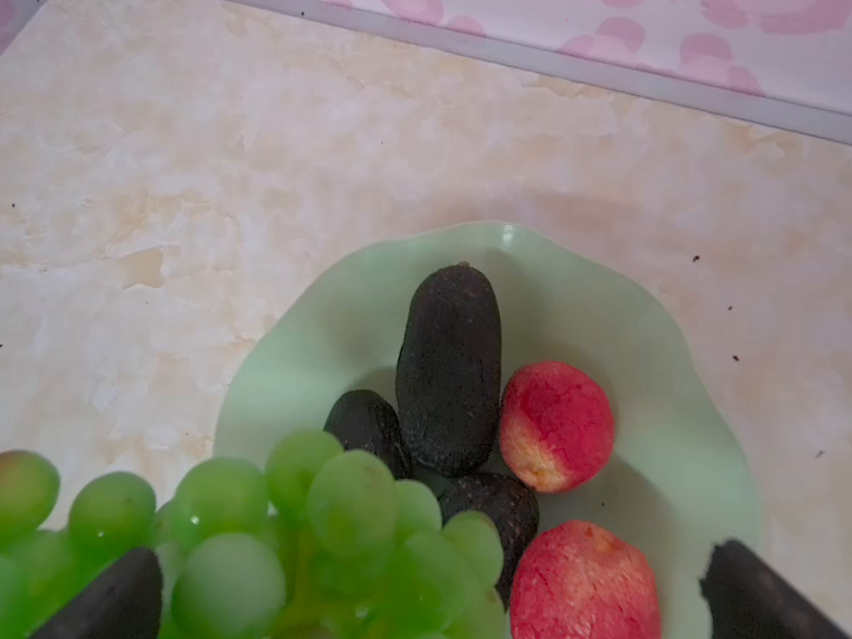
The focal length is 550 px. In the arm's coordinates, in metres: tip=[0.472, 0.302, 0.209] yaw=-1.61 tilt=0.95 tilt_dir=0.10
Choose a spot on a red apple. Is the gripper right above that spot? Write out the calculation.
Red apple: pixel (557, 420)
Going straight down, the gripper lands at: (449, 572)
Gap right in the picture: about 0.031 m
Gap up in the picture: about 0.052 m
Picture right, in the arm's axes = (cos(yaw), sin(yaw)) = (cos(-1.61), sin(-1.61)) = (-0.039, -0.999)
Picture up, in the arm's axes = (-sin(yaw), cos(yaw)) = (0.999, -0.039)
Move = gap right * picture right + gap up * picture up = 0.031 * (-0.039, -0.999) + 0.052 * (0.999, -0.039) = (0.051, -0.033) m
New position = tip + move = (0.472, 0.302) + (0.051, -0.033) = (0.523, 0.269) m
Length of the move = sqrt(0.051^2 + (-0.033)^2) = 0.061 m
Lined up (within 0.02 m)? 0.061 >= 0.02, so no
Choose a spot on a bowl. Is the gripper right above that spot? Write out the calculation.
Bowl: pixel (673, 493)
Going straight down, the gripper lands at: (449, 572)
Gap right in the picture: about 0.076 m
Gap up in the picture: about 0.025 m
Picture right, in the arm's axes = (cos(yaw), sin(yaw)) = (cos(-1.61), sin(-1.61)) = (-0.039, -0.999)
Picture up, in the arm's axes = (-sin(yaw), cos(yaw)) = (0.999, -0.039)
Move = gap right * picture right + gap up * picture up = 0.076 * (-0.039, -0.999) + 0.025 * (0.999, -0.039) = (0.022, -0.077) m
New position = tip + move = (0.472, 0.302) + (0.022, -0.077) = (0.494, 0.225) m
Length of the move = sqrt(0.022^2 + (-0.077)^2) = 0.080 m
Lined up (within 0.02 m)? 0.080 >= 0.02, so no
